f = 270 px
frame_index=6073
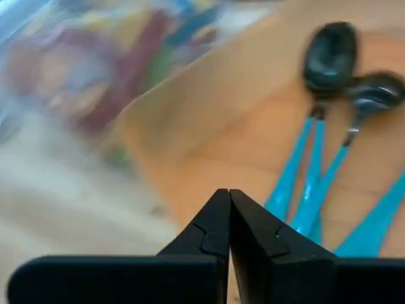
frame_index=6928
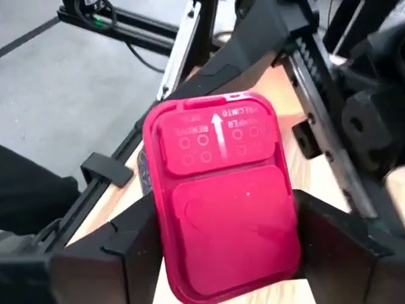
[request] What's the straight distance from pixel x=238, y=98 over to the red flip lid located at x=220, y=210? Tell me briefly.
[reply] Around 39mm.
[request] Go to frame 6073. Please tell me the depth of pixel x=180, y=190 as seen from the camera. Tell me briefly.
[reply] Around 219mm.
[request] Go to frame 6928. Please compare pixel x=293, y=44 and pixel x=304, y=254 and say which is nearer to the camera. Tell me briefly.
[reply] Looks like pixel x=304, y=254.
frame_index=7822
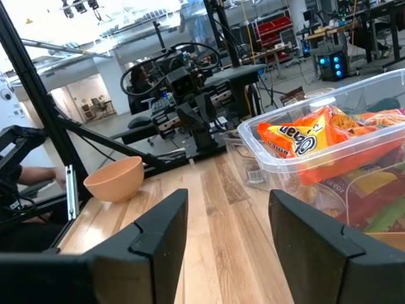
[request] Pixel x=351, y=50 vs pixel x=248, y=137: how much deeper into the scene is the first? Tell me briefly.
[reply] Around 4789mm deeper.
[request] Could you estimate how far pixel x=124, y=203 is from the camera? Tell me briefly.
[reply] Its depth is about 665mm.
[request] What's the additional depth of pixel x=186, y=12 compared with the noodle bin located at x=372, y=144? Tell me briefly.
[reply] It's 4471mm deeper.
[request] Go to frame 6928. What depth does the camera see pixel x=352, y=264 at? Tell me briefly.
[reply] Close to 66mm.
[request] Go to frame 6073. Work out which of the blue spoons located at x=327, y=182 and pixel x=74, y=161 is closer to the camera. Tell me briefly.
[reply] That would be the blue spoons located at x=327, y=182.
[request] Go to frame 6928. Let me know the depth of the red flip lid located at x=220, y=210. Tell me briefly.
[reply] I'd say 84mm.
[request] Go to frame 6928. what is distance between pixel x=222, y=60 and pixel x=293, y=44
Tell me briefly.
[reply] Around 32mm, point to point.
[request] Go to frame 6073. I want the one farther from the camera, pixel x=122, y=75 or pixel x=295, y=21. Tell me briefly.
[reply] That would be pixel x=295, y=21.
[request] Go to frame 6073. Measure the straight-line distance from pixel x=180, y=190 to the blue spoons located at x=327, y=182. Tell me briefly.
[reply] Around 109mm, point to point.
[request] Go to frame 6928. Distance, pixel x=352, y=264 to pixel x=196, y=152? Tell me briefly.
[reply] Close to 52mm.
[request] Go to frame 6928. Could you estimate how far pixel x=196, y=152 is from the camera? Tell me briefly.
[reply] Looks like 88mm.
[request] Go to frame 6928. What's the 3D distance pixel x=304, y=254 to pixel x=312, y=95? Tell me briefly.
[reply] It's about 74mm.
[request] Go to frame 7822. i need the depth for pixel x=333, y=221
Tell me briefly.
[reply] Roughly 76mm from the viewpoint.
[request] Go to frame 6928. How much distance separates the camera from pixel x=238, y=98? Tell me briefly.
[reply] I'd say 95mm.
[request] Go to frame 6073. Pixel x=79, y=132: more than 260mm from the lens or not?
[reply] no
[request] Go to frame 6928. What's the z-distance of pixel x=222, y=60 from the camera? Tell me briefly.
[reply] Estimated at 125mm.
